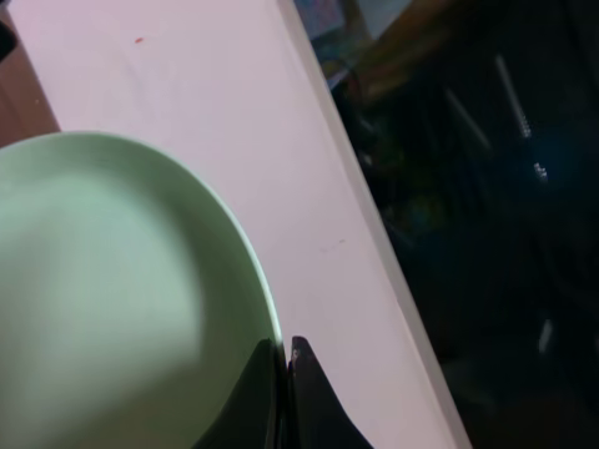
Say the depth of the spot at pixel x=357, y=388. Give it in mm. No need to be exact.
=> Close to 562 mm.
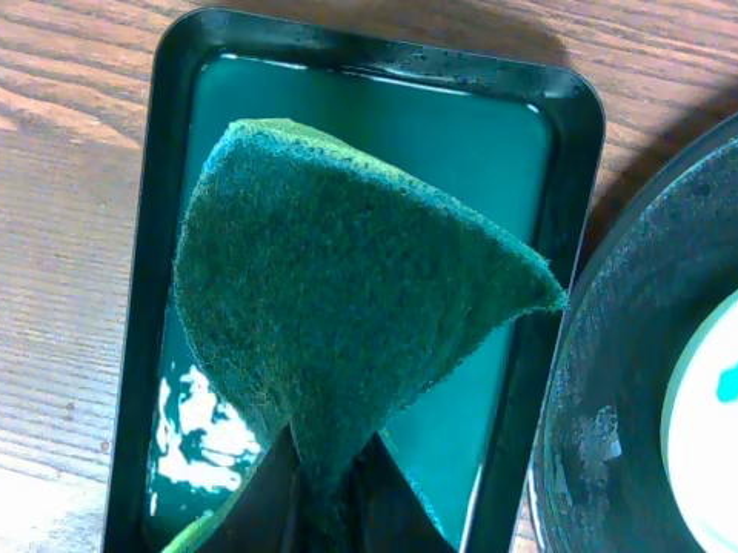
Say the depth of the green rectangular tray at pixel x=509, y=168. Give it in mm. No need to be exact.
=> Close to 252 mm.
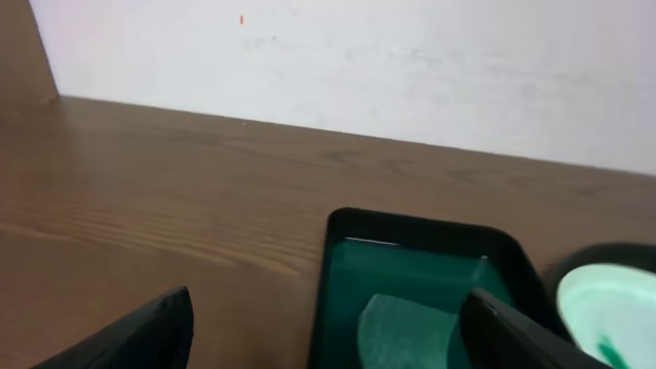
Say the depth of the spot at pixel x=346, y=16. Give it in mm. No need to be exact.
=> Close to 508 mm.
